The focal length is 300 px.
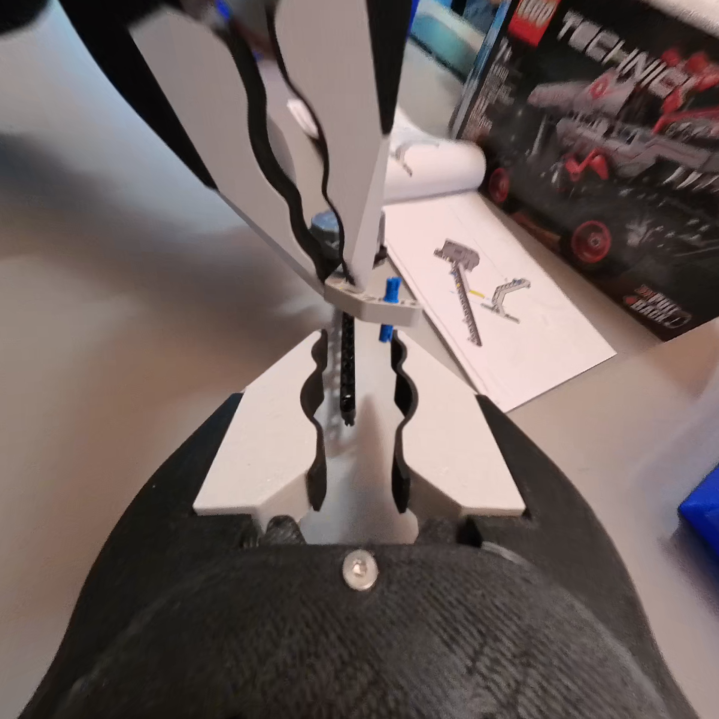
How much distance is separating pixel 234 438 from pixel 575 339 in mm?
255

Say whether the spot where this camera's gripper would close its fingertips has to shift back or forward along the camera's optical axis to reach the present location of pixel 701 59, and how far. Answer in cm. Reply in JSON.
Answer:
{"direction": "forward", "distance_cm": 1.9}

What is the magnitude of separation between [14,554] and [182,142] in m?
0.175

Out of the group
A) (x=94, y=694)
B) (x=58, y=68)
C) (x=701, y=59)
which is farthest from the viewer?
(x=58, y=68)

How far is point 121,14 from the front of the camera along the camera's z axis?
80 mm

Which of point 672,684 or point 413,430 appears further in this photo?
point 413,430

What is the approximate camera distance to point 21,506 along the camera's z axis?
13.2 cm

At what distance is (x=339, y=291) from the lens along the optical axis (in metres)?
0.117

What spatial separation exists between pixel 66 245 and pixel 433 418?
0.254 metres

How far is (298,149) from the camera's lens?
28.7 cm

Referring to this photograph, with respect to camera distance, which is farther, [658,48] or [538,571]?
[658,48]

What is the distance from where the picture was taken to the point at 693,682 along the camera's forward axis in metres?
0.144

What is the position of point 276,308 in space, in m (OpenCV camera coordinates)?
(-0.055, -0.034, 0.201)

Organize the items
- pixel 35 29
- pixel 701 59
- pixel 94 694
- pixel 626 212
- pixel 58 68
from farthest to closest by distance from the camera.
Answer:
pixel 35 29 > pixel 58 68 > pixel 626 212 > pixel 701 59 > pixel 94 694

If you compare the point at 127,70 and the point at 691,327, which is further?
the point at 691,327

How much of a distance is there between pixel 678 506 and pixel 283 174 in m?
0.285

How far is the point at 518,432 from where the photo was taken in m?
0.080

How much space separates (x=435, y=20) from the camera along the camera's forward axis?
52.5cm

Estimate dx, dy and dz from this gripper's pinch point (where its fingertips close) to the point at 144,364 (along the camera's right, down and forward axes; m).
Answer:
(-0.121, 0.017, 0.017)

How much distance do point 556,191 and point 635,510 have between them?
0.801 ft

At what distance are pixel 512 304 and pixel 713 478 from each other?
0.541 feet

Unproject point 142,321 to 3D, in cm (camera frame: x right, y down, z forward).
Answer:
(-13.0, -2.3, 18.1)

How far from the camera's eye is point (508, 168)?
0.905 ft

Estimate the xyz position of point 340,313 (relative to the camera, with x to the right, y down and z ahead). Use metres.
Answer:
(-0.013, -0.032, 0.209)

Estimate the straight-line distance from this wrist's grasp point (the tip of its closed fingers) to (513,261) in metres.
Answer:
0.189

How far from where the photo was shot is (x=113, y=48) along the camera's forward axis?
0.085 m

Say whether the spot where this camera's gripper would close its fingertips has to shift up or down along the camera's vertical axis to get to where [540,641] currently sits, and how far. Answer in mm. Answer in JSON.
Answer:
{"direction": "down", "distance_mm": 54}
